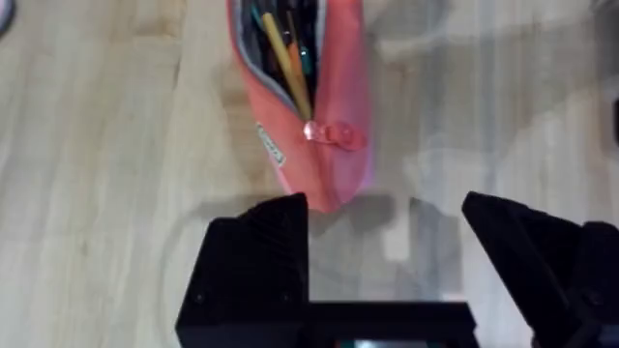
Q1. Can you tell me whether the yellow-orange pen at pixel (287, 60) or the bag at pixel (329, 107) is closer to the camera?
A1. The bag.

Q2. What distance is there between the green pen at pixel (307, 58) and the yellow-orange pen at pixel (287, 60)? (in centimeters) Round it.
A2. About 2 cm.

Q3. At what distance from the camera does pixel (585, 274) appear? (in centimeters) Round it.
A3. About 14 cm.

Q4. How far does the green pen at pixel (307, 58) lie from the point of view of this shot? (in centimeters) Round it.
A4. About 29 cm.

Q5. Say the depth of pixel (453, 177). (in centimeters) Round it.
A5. About 32 cm.

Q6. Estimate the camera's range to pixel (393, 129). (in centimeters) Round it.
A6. About 32 cm.

